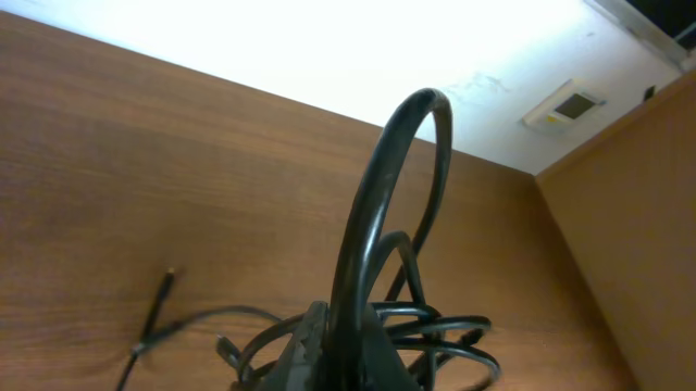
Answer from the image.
Can you tell how far the spot at (x=233, y=22) is from the camera? In centimetres, please. No need to be exact. Just the number.
53
Checking: how far is the spot at (x=516, y=77) from my camera right now? In centimetres, please. No need to be exact. Just the number.
69
please estimate depth for the spot at (x=583, y=347)
In centimetres, please. No need to be exact. Just the number.
69
